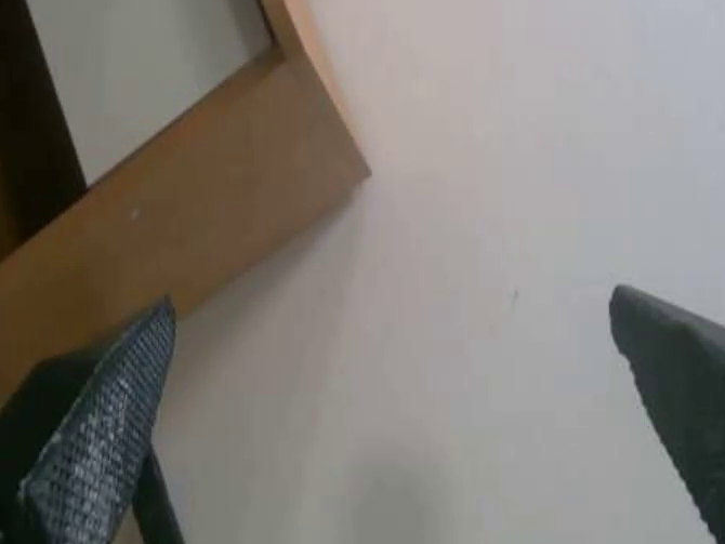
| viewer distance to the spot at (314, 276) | 65.7 centimetres |
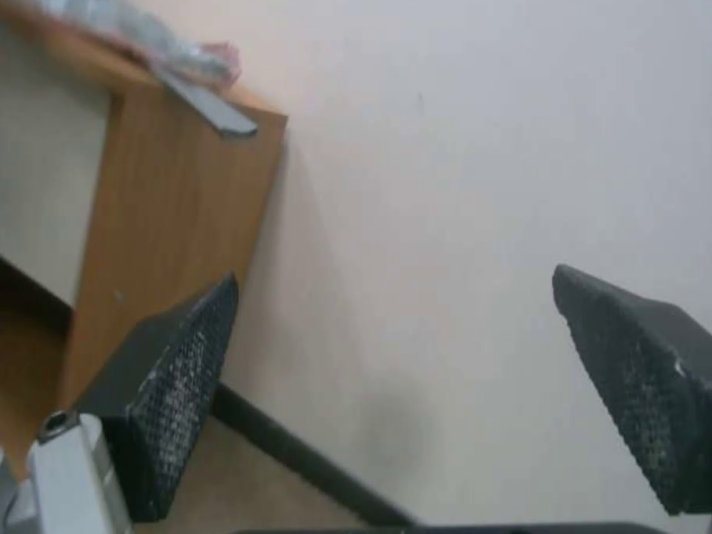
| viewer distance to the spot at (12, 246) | 33.6 centimetres |
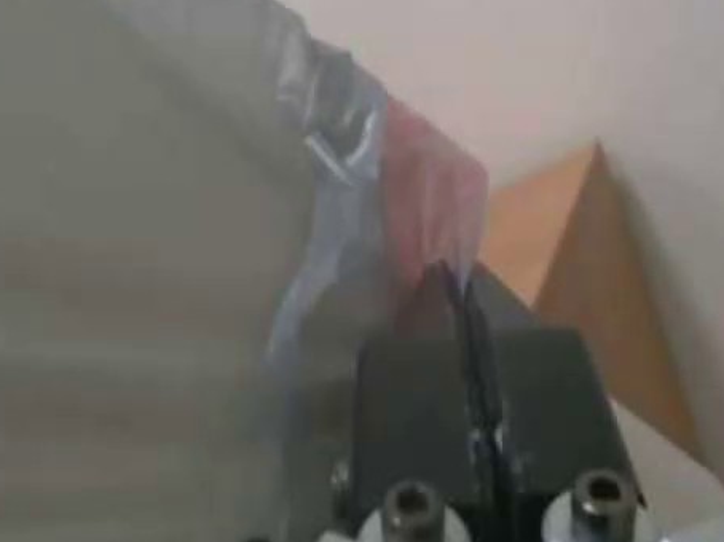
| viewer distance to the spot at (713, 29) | 52.6 centimetres |
